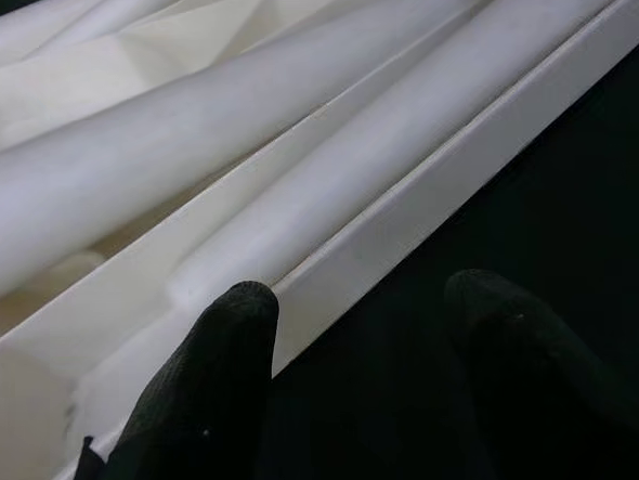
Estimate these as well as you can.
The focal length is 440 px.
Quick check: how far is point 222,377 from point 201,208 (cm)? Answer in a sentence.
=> Taking depth into account, point 222,377 and point 201,208 are 8.6 cm apart.
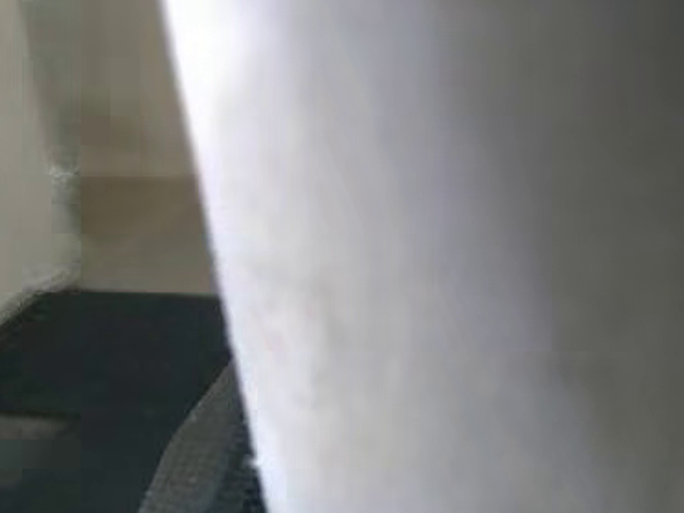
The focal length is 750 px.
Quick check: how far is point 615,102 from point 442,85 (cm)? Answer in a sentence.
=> Taking depth into account, point 615,102 and point 442,85 are 1.0 cm apart.
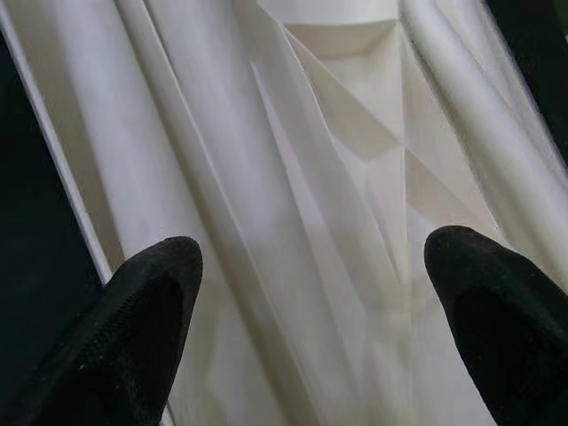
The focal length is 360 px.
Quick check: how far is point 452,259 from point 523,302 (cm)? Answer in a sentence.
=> Taking depth into account, point 452,259 and point 523,302 are 2.3 cm apart.
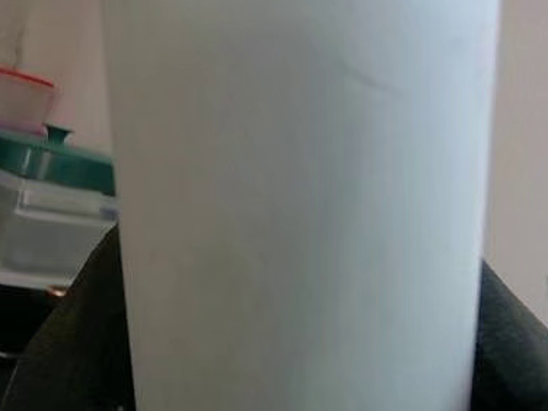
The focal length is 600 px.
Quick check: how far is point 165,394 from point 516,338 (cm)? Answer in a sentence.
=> Taking depth into account, point 165,394 and point 516,338 are 3.7 cm apart.
